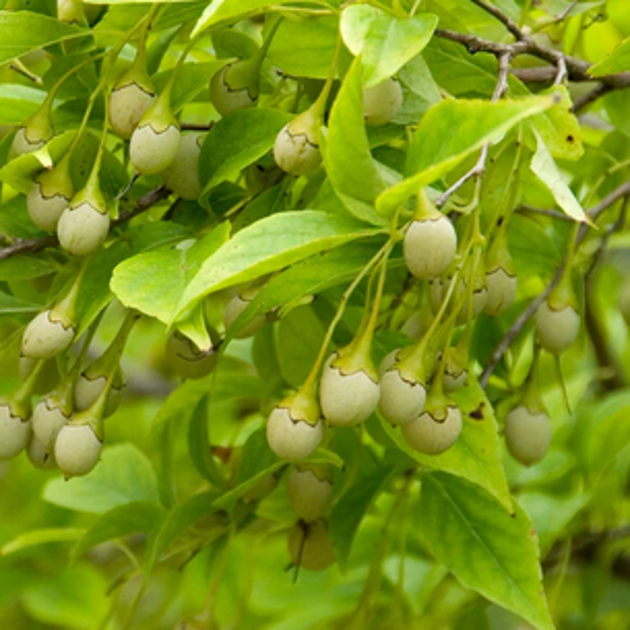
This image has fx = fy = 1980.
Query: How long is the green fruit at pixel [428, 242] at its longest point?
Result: 1.4 centimeters
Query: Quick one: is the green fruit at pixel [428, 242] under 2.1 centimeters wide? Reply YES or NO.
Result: YES
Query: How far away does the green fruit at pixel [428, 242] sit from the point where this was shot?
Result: 33.7 centimeters
